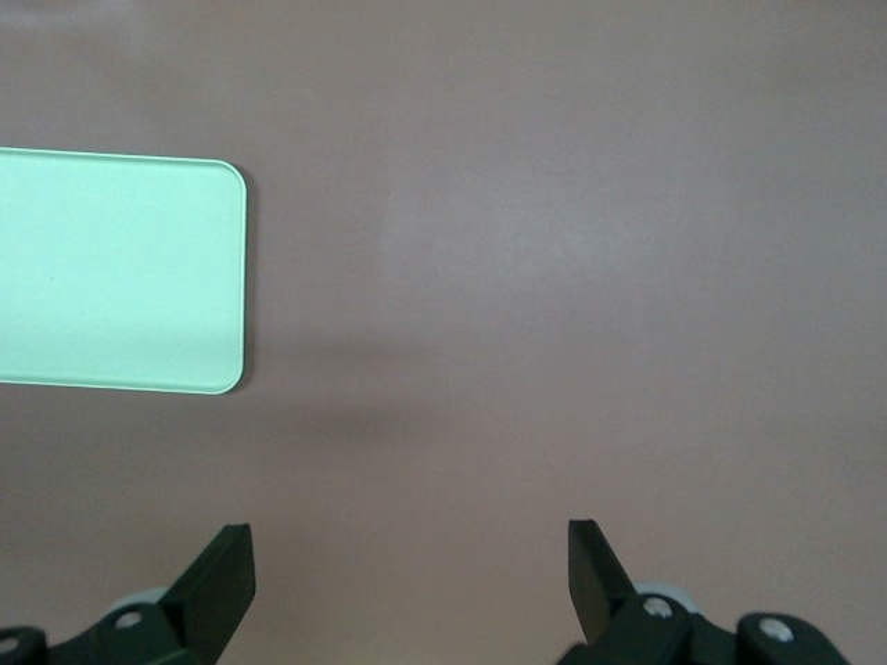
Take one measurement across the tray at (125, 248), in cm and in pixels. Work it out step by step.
True size ≈ 26.5 cm
Edges: (119, 387), (123, 155)
Apparent size = sqrt((123 - 119)^2 + (387 - 155)^2) = 232 px
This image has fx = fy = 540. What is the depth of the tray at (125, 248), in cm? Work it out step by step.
Depth = focal length * true size / apparent size = 540 * 26.5 / 232 = 61.7 cm
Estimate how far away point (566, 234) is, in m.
0.608
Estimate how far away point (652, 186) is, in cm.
60.2
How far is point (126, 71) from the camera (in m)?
0.591
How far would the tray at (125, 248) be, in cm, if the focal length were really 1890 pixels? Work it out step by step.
Depth = focal length * true size / apparent size = 1890 * 26.5 / 232 = 215.9 cm
